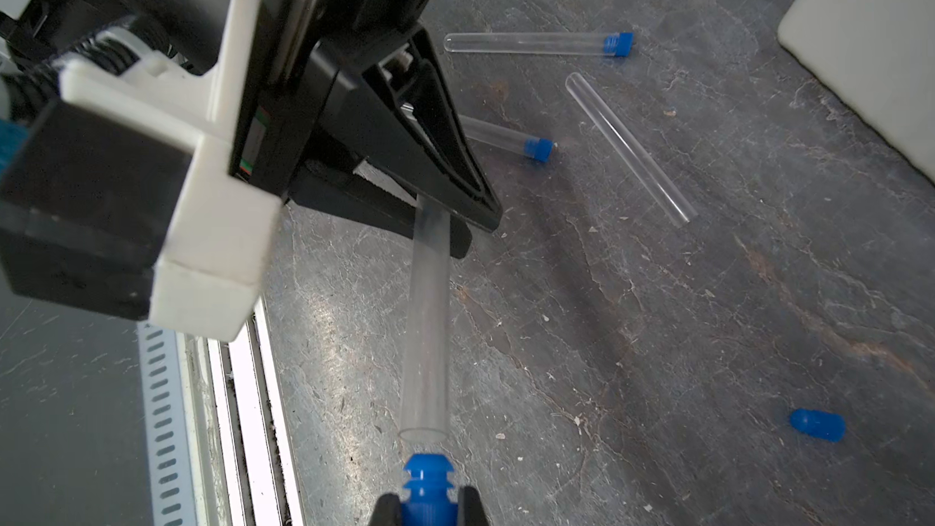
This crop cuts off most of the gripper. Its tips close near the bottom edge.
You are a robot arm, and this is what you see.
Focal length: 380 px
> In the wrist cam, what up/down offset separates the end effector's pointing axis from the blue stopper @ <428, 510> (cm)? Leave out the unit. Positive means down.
-1.0
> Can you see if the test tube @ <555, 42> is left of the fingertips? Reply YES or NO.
NO
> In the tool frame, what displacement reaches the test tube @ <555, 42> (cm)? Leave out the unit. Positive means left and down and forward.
-12.0, -13.8, 34.2
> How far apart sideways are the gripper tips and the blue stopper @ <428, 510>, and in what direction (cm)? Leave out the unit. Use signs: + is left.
-0.2
